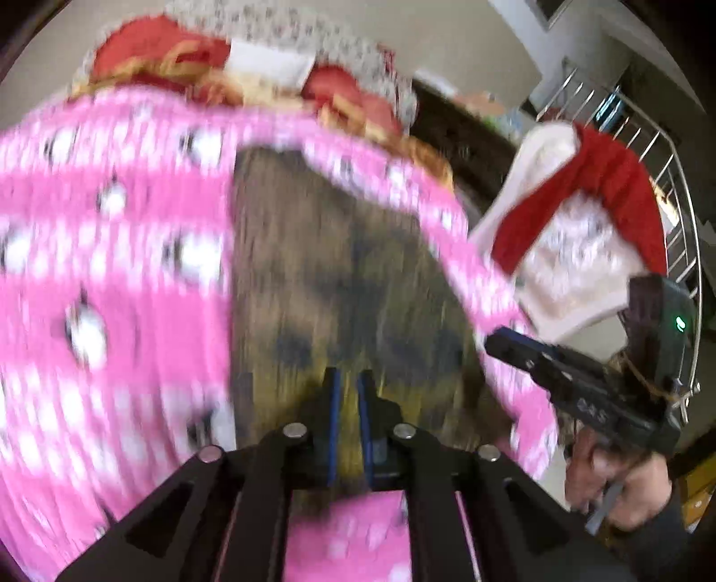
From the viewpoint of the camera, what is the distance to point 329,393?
0.10 metres

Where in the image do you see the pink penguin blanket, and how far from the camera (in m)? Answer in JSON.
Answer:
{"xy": [112, 268], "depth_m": 0.138}

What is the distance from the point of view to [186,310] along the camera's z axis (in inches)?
6.12

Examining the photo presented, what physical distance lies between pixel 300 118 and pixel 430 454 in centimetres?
47.7

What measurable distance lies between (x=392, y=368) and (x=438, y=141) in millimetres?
1266

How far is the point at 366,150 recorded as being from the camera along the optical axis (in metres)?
0.38

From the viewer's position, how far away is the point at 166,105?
0.22 meters

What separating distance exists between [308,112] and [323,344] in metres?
0.44

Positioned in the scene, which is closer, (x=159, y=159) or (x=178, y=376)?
(x=178, y=376)

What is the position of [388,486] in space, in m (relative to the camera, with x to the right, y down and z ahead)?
(0.012, 0.052, 0.066)

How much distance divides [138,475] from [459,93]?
1.68 m

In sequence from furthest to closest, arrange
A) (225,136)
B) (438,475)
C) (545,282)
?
1. (545,282)
2. (225,136)
3. (438,475)

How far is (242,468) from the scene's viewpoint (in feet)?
0.21

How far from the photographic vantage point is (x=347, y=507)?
12.7 centimetres

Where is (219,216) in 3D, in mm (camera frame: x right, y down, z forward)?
(-108, -77, 209)

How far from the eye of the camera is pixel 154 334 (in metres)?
0.14

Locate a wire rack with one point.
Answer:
(680, 233)

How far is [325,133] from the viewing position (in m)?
0.35
